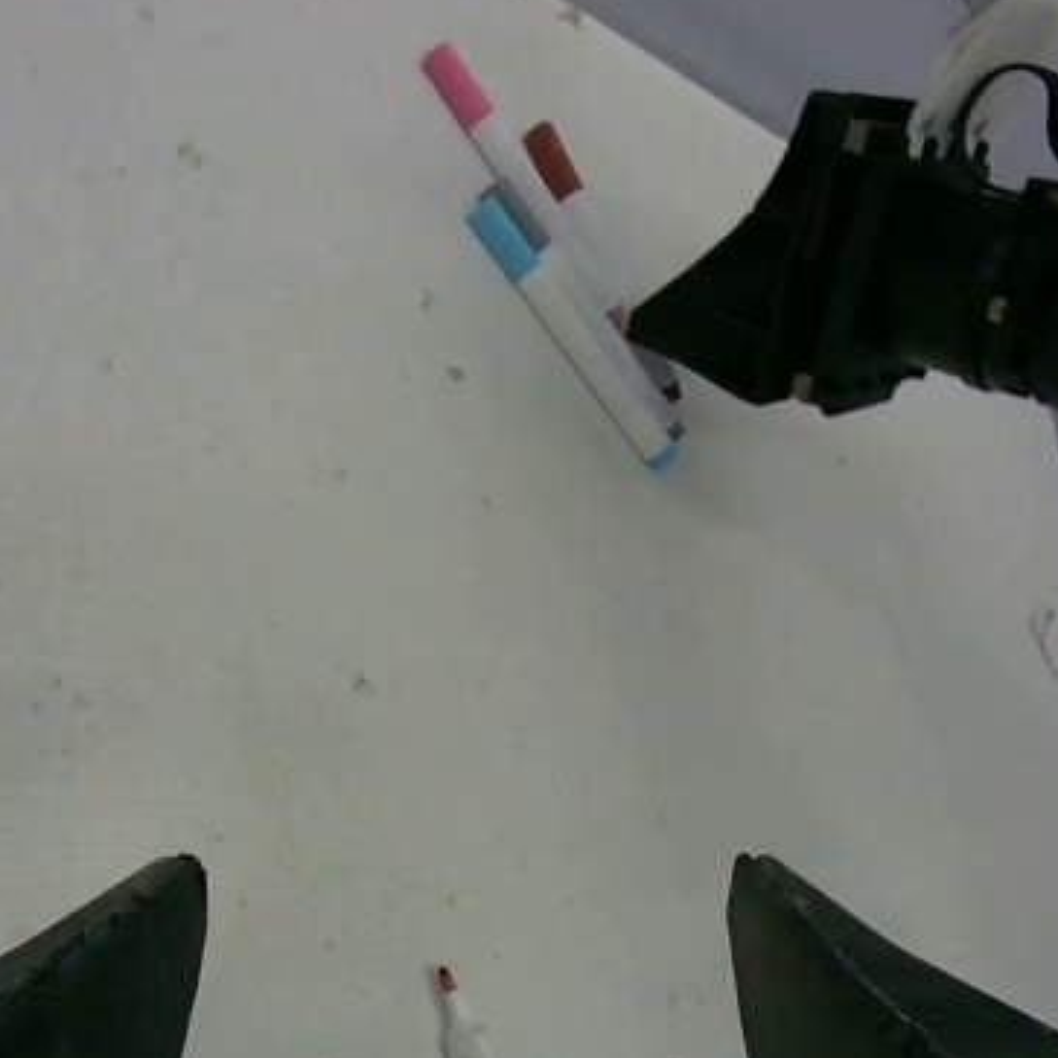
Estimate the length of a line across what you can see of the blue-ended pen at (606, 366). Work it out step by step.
True span: about 12.2 cm
Edge pixels: (483, 200), (674, 457)
Span in pixels = sqrt((674 - 483)^2 + (457 - 200)^2) = 320 px
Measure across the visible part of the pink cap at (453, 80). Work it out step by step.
True span: about 2.9 cm
Edge pixels: (434, 51), (479, 119)
Span in pixels = sqrt((479 - 434)^2 + (119 - 51)^2) = 82 px
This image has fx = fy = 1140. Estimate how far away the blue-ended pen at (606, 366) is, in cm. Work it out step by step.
Distance = focal length * true span / span in pixels = 1140 * 12.2 / 320 = 43.5 cm
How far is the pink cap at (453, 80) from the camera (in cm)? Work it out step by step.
Distance = focal length * true span / span in pixels = 1140 * 2.9 / 82 = 40.3 cm
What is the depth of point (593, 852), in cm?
38.7
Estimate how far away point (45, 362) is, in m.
0.296
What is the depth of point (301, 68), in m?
0.382
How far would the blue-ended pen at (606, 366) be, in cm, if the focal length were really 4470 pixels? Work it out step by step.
Distance = focal length * true span / span in pixels = 4470 * 12.2 / 320 = 170.4 cm
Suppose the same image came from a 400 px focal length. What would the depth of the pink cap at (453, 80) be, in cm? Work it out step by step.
Distance = focal length * true span / span in pixels = 400 * 2.9 / 82 = 14.1 cm
